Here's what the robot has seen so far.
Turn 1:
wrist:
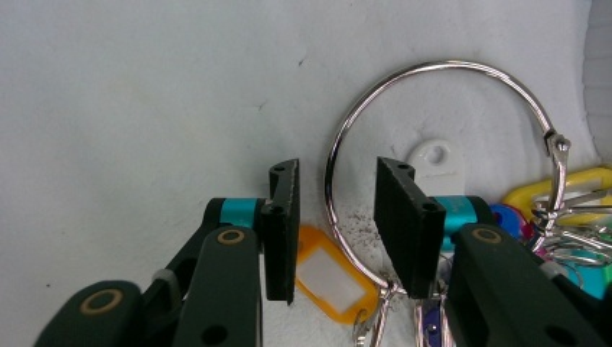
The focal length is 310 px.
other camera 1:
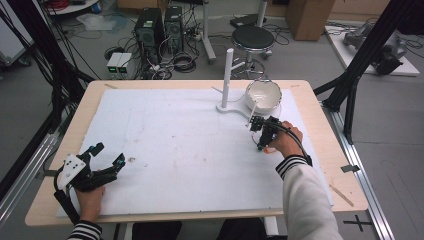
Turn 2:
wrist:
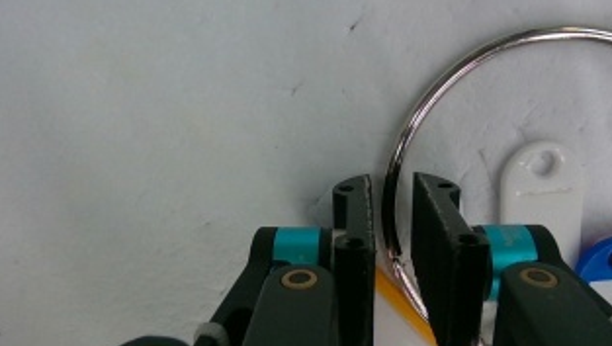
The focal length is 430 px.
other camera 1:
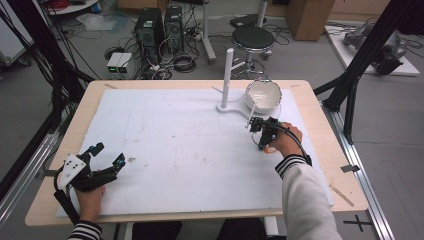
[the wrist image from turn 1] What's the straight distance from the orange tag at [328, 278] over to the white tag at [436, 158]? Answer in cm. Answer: about 6.1cm
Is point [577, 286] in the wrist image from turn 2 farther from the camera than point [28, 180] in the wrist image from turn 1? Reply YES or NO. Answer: NO
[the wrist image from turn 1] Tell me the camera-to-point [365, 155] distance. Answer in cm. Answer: about 11.2cm
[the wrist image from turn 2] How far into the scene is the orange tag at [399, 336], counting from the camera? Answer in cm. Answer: about 11.3cm
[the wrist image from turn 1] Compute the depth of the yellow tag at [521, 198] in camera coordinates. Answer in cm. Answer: about 11.8cm
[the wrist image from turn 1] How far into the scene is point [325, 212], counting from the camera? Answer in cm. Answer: about 11.7cm
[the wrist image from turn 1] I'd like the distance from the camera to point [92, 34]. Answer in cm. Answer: about 9.4cm
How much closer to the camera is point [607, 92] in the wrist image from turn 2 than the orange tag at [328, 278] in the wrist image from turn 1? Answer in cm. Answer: 2.2cm
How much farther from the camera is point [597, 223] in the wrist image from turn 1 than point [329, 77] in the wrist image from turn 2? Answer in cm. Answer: 2.1cm
